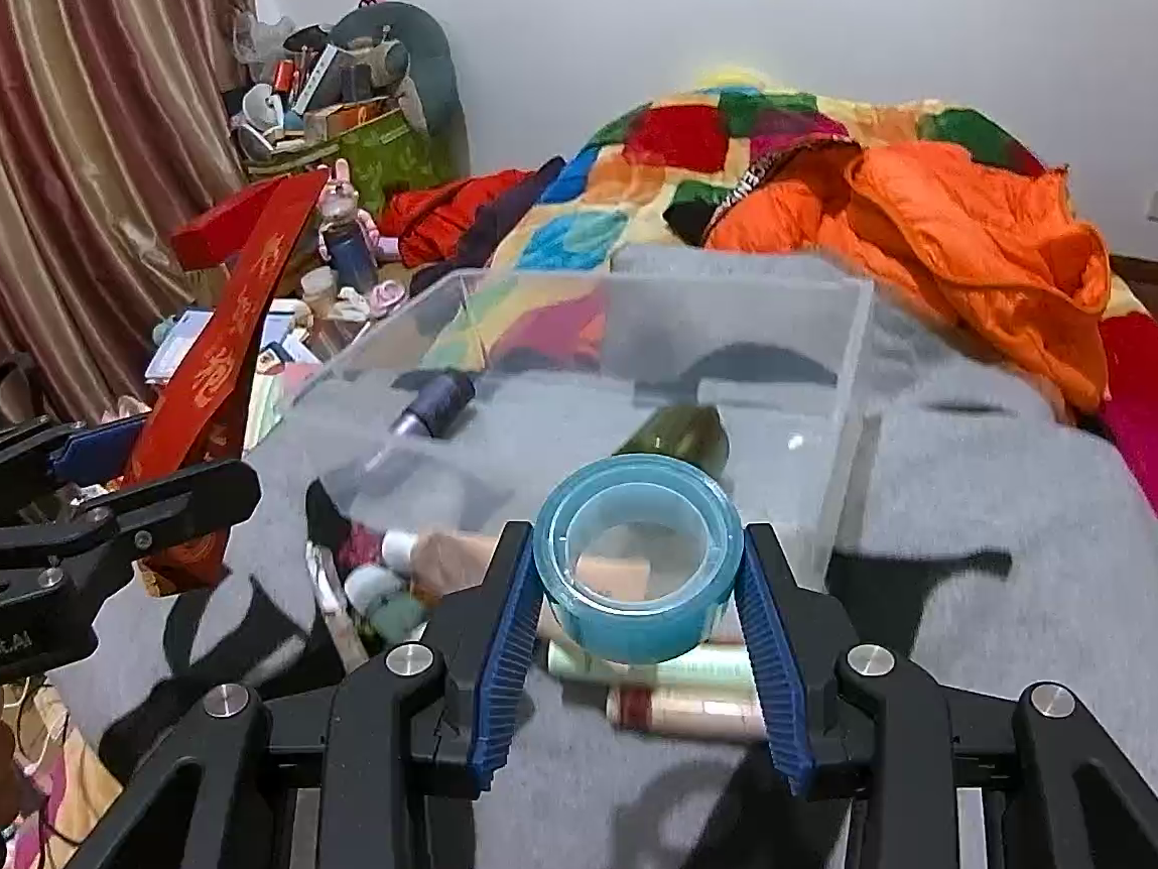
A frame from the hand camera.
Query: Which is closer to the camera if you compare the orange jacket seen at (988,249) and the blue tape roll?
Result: The blue tape roll.
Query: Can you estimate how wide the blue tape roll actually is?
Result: 3.8 centimeters.
